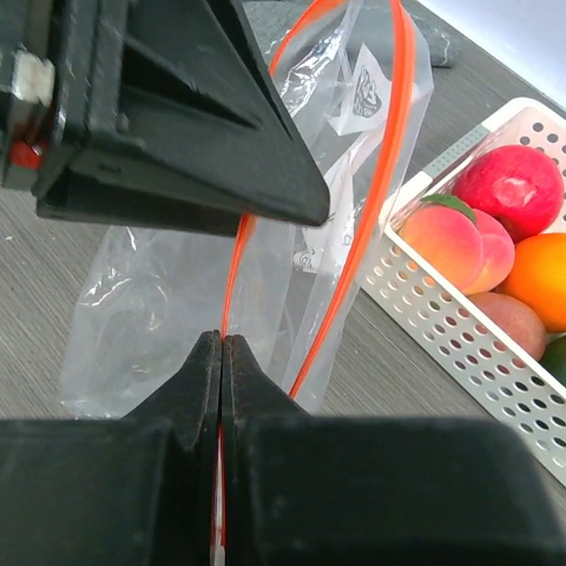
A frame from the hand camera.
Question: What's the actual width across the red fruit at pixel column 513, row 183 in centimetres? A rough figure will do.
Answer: 7 cm

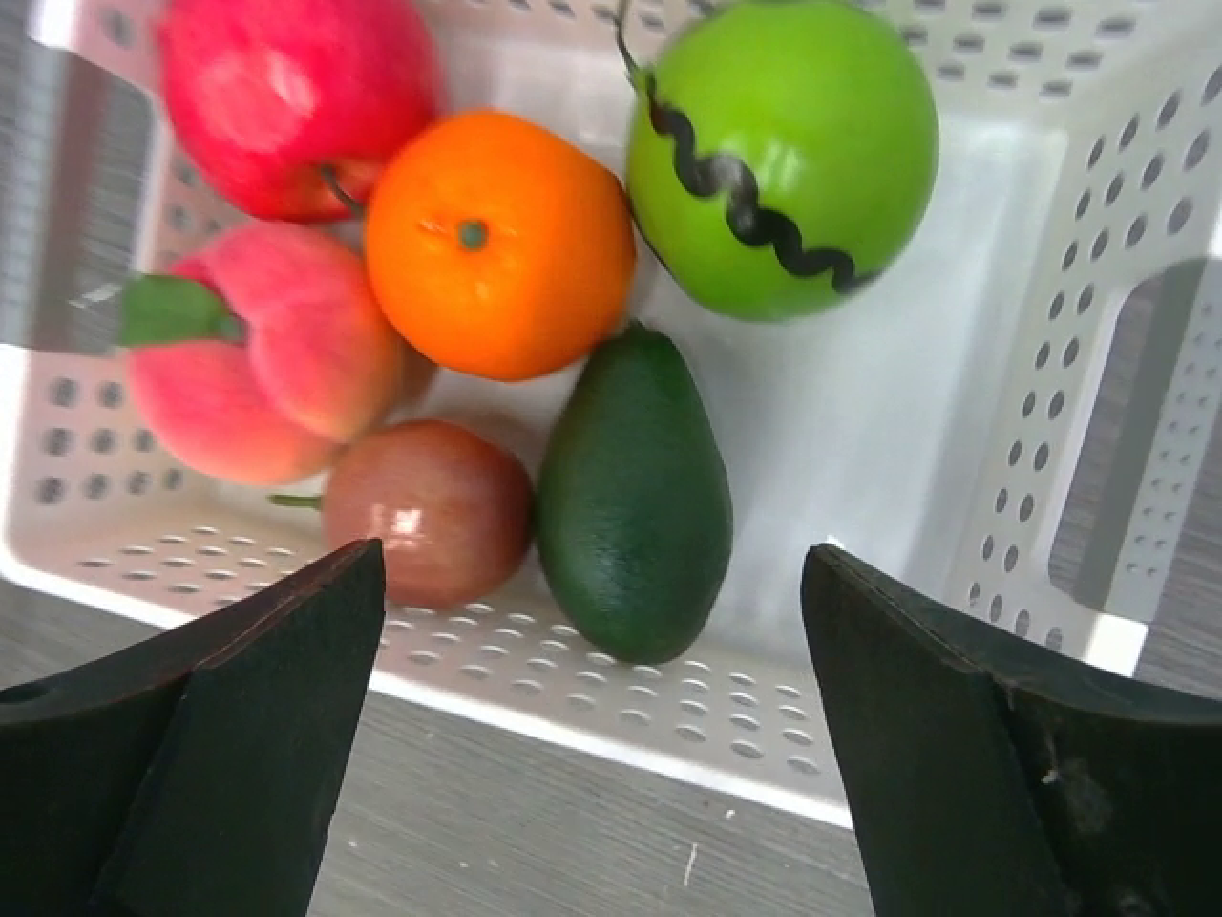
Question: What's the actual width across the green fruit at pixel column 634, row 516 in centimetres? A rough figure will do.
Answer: 5 cm

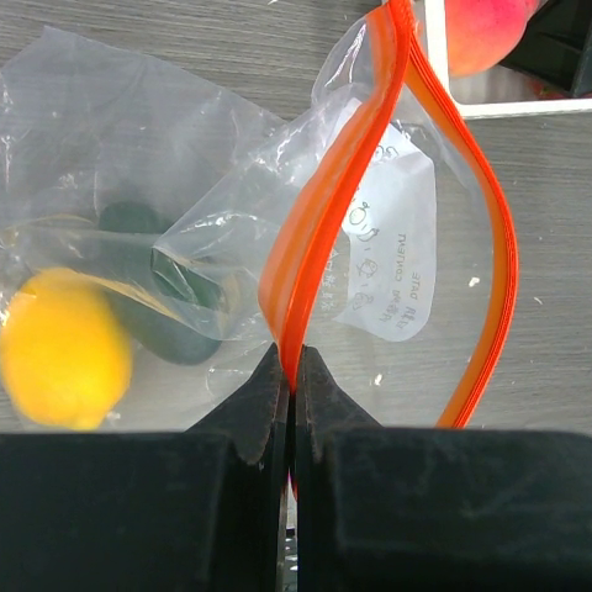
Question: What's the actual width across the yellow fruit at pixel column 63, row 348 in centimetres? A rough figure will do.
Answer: 8 cm

